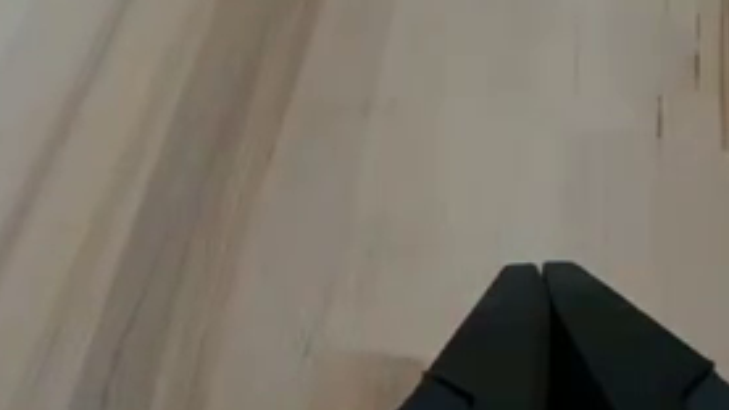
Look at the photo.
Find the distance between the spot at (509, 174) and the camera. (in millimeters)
It's about 202 mm away.

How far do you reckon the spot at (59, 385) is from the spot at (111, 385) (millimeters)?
Approximately 10 mm.

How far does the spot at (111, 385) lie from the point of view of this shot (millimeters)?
Around 177 mm.

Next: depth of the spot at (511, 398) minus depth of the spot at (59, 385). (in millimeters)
-107 mm.

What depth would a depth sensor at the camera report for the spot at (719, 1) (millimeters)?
Roughly 231 mm from the viewpoint.

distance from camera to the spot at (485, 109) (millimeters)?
It's about 211 mm away.

